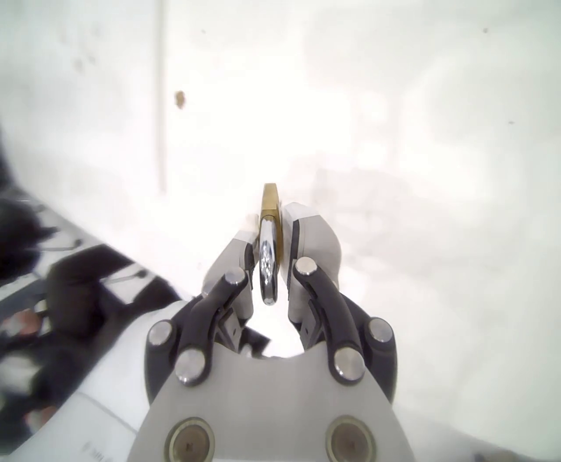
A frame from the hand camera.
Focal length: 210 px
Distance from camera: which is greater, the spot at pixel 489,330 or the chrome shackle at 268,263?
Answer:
The spot at pixel 489,330.
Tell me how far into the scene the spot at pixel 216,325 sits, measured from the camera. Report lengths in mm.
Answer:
The spot at pixel 216,325 sits about 70 millimetres away.
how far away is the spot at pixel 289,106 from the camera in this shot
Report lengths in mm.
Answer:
Around 150 millimetres.
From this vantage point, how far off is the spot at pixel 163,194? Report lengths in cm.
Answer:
Its depth is about 23.2 centimetres.
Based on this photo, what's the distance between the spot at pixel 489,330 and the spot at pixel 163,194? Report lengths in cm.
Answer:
Around 33.8 centimetres.
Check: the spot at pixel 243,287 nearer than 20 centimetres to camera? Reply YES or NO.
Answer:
YES
